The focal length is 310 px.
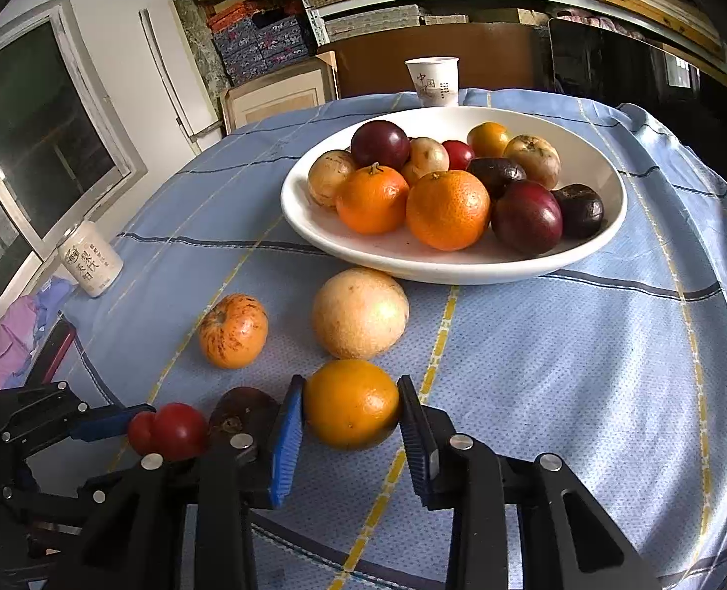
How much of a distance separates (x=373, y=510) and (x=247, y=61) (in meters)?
1.793

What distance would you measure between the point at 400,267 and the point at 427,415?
0.212ft

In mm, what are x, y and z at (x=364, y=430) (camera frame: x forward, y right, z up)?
(101, 1, -48)

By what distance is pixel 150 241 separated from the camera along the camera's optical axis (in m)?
0.324

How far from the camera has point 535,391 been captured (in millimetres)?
116

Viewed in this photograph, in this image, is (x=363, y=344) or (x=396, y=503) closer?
(x=396, y=503)

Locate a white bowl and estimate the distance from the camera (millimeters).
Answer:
[450,266], 125 millimeters

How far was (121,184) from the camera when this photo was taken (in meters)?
0.999

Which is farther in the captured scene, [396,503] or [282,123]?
[282,123]

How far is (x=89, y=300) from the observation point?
28.0 cm

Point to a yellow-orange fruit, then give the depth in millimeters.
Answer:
(351, 403), 102 millimeters

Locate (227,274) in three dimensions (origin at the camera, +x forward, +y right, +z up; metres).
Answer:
(0.223, -0.106, 0.017)

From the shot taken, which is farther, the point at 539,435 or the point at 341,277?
the point at 341,277

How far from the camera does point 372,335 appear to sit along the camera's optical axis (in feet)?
0.430

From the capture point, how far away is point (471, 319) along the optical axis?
149 mm

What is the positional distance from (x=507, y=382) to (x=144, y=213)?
525mm

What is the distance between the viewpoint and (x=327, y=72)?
1.028m

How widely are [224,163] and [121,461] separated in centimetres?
46.1

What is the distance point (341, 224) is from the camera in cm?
20.5
